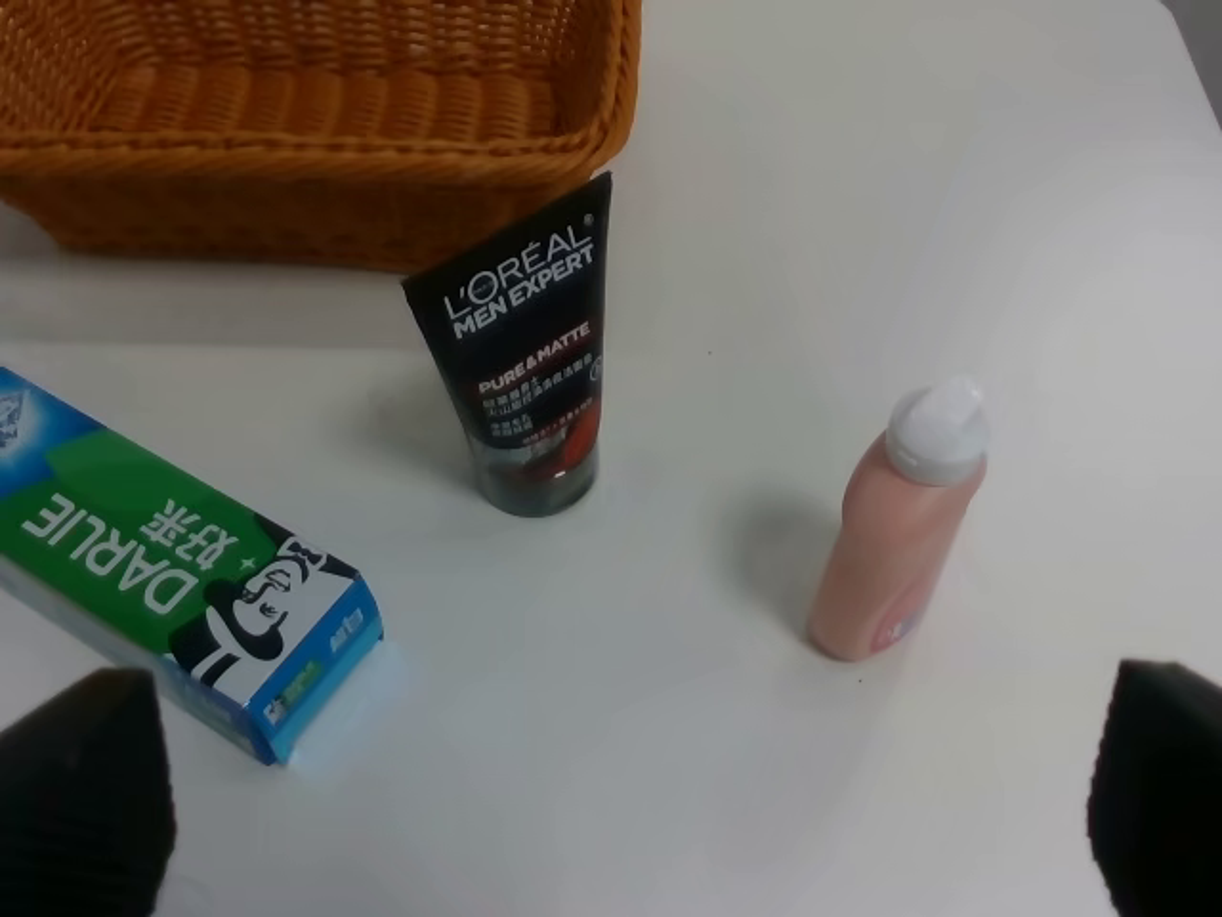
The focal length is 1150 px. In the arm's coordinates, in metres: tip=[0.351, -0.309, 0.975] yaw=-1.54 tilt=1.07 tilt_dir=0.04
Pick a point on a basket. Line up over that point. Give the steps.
Basket: pixel (327, 191)
Going straight down, the gripper lands: below the image
Error right in the image ≈ -0.118 m
Error up in the image ≈ 0.319 m
Image right, in the arm's axes = (cos(yaw), sin(yaw)) = (cos(-1.54), sin(-1.54)) = (0.031, -1.000)
Image up, in the arm's axes = (-sin(yaw), cos(yaw)) = (1.000, 0.031)
Move = error right × image right + error up × image up = -0.118 × (0.031, -1.000) + 0.319 × (1.000, 0.031) = (0.315, 0.128) m
New position = tip + move = (0.351, -0.309) + (0.315, 0.128) = (0.666, -0.181) m
Length of the move = √(0.315² + 0.128²) = 0.340 m
Lined up already (within 0.02 m)? 0.340 ≥ 0.02, so no
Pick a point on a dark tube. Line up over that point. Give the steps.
Dark tube: pixel (529, 352)
Going straight down, the gripper lands: below the image
Error right in the image ≈ -0.034 m
Error up in the image ≈ 0.218 m
Image right, in the arm's axes = (cos(yaw), sin(yaw)) = (cos(-1.54), sin(-1.54)) = (0.031, -1.000)
Image up, in the arm's axes = (-sin(yaw), cos(yaw)) = (1.000, 0.031)
Move = error right × image right + error up × image up = -0.034 × (0.031, -1.000) + 0.218 × (1.000, 0.031) = (0.217, 0.041) m
New position = tip + move = (0.351, -0.309) + (0.217, 0.041) = (0.568, -0.268) m
Length of the move = √(0.217² + 0.041²) = 0.221 m
Lined up already (within 0.02 m)? 0.221 ≥ 0.02, so no
